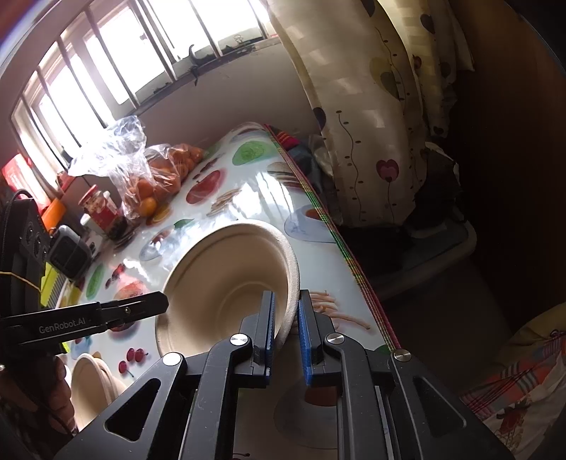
Question: Checking: how far is pixel (217, 59) from my camera right now? I need it in centimeters.
Answer: 41.5 centimetres

Question: How much distance lies between pixel (217, 59) and pixel (161, 266), point to point? I need it in centimeters.
Answer: 54.4 centimetres

Question: ok so pixel (298, 56) and pixel (363, 218), which one is further away from the camera in this shot
Answer: Pixel (363, 218)

Question: Depth-wise, which is further back, pixel (194, 82) or pixel (161, 266)?
Answer: Pixel (194, 82)

Question: Measured from the camera, is pixel (120, 123) farther than pixel (202, 128)?
Answer: Nope

Question: Measure how far pixel (363, 218) and pixel (298, 56) are from each other. I need it in centimeters.
Answer: 32.9 centimetres

